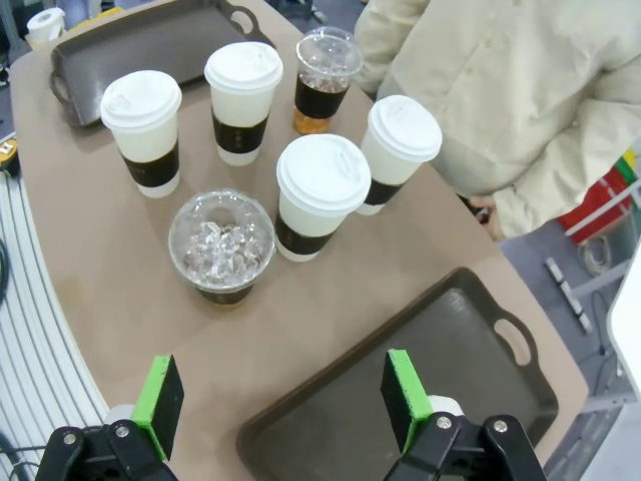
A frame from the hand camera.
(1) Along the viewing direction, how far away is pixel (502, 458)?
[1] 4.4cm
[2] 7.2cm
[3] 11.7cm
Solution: 2
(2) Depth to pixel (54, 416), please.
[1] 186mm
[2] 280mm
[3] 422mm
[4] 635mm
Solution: 3
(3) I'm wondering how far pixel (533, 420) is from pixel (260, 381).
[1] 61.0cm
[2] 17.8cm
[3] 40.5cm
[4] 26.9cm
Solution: 3
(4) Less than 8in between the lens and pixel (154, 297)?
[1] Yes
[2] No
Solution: 2
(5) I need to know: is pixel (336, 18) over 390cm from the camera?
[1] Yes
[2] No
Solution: 2
